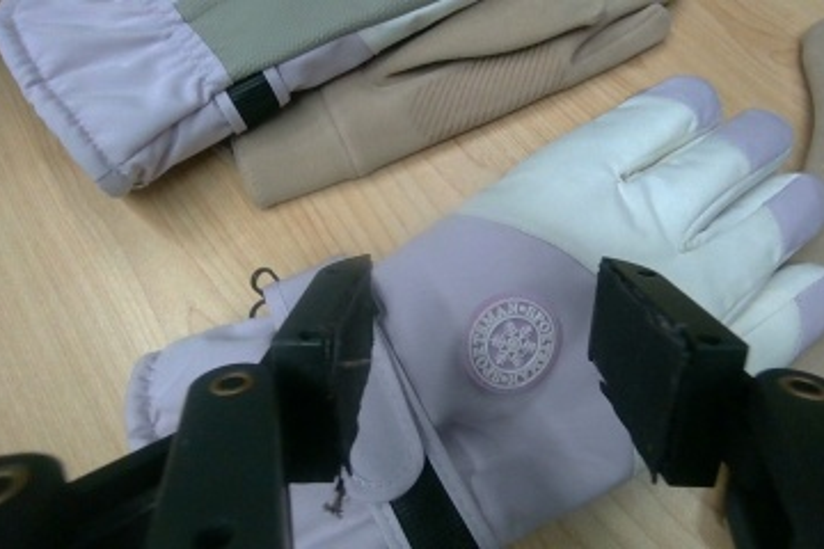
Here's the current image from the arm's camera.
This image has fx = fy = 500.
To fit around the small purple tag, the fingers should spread 2.5 cm.
